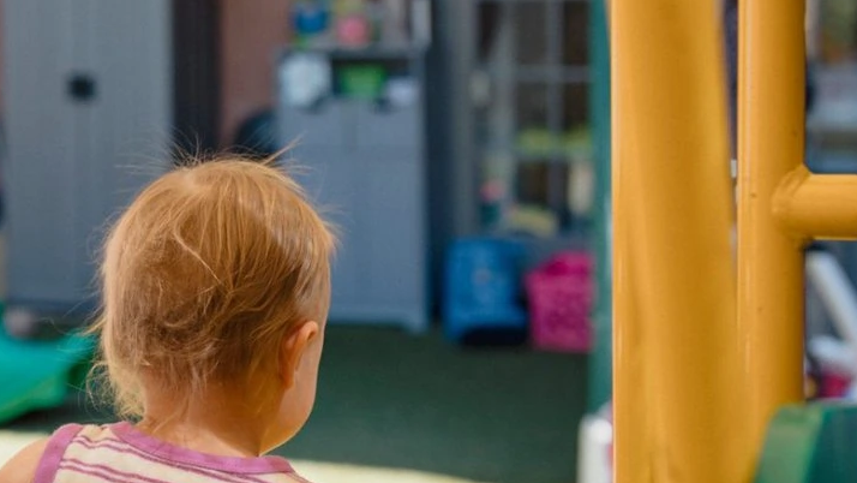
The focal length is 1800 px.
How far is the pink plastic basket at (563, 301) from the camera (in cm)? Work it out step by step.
Opposite edges: (562, 249), (562, 353)
True span ~ 39.5 cm
Span in the image = 353 - 249 = 104 px
Depth = focal length * true span / span in the image = 1800 * 39.5 / 104 = 683.7 cm
